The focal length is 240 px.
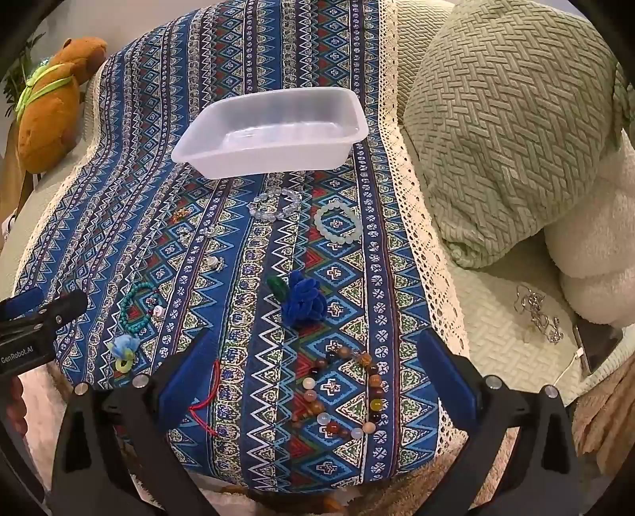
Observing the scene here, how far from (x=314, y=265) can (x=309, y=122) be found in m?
0.318

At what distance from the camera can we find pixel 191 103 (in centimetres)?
38.6

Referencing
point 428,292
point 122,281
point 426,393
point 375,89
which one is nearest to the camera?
point 426,393

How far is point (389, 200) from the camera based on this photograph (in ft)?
0.980

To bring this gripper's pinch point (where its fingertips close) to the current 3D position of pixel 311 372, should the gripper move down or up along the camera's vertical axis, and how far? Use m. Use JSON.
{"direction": "down", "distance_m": 0.053}

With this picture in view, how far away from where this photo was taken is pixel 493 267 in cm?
22.9

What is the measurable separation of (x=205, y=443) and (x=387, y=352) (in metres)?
0.183

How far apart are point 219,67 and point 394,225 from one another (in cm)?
46.0

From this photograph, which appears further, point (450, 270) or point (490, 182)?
point (450, 270)

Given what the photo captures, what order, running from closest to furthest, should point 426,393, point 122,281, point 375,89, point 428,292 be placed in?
point 426,393 → point 428,292 → point 122,281 → point 375,89

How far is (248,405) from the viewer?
0.175 meters

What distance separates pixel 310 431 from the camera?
16.1 cm

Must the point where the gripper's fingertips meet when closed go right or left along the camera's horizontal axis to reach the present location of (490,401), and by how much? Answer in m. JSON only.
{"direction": "right", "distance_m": 0.055}

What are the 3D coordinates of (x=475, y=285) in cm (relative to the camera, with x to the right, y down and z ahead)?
(17.2, 2.3, 22.1)

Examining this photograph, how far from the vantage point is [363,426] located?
0.156 meters

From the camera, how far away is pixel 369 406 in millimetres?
169

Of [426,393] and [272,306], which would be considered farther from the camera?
[272,306]

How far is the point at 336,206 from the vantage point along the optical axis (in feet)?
0.961

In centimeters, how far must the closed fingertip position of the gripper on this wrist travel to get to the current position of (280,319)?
9.6

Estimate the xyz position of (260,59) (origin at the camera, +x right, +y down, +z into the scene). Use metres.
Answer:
(-0.106, -0.397, 0.342)

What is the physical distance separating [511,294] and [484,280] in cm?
4.1

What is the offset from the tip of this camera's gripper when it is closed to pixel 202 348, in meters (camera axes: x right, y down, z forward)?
(-0.049, 0.000, -0.037)

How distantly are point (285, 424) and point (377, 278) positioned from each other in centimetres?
15.9

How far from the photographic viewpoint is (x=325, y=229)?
27.0 centimetres

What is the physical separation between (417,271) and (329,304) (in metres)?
0.098

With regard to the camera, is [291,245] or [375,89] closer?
[291,245]

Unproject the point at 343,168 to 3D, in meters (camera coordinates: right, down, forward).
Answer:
(0.041, -0.140, 0.340)
